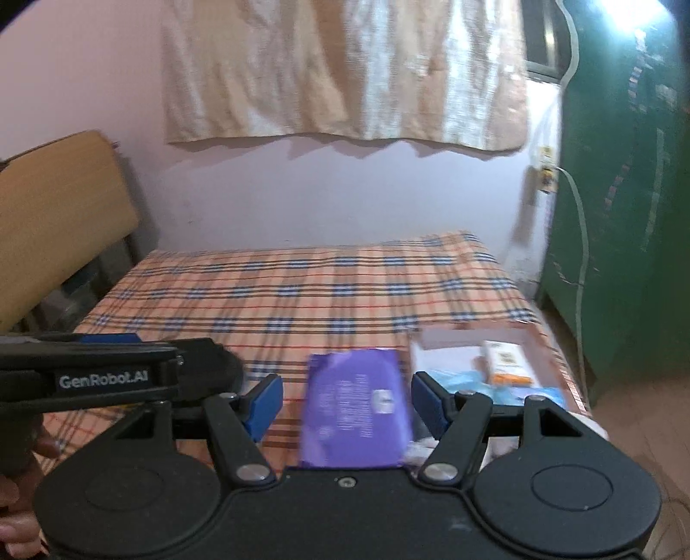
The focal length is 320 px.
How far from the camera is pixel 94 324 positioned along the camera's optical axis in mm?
505

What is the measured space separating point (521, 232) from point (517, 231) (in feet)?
0.058

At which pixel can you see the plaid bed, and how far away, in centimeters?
(302, 293), 56.9 centimeters

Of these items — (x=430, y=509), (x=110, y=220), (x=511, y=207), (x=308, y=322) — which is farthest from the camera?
(x=511, y=207)

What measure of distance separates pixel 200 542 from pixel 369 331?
17.59 inches

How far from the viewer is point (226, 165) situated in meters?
1.042

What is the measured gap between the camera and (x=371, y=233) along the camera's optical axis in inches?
45.39

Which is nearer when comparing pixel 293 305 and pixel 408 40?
pixel 293 305

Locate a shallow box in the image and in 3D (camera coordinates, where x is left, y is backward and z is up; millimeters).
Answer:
(535, 340), at (-262, -394, -54)

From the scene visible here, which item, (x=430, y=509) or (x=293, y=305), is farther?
(x=293, y=305)

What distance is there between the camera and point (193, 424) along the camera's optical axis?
79 millimetres

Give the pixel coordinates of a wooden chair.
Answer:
(52,224)

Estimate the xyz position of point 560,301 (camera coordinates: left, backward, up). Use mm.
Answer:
(-774, -984, 4)

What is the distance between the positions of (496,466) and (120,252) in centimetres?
162.7

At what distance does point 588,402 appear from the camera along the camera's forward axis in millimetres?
760

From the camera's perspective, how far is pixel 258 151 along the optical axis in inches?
39.82

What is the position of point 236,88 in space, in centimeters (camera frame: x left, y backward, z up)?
(37.0, -84.9, 70.9)

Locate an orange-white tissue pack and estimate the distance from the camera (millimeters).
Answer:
[507, 364], 353 millimeters

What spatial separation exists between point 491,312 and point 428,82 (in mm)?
808

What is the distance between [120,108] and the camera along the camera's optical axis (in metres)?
0.877

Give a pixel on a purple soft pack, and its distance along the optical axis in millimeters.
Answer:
[356,405], 276 millimeters

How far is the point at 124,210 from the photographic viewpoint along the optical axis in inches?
36.50
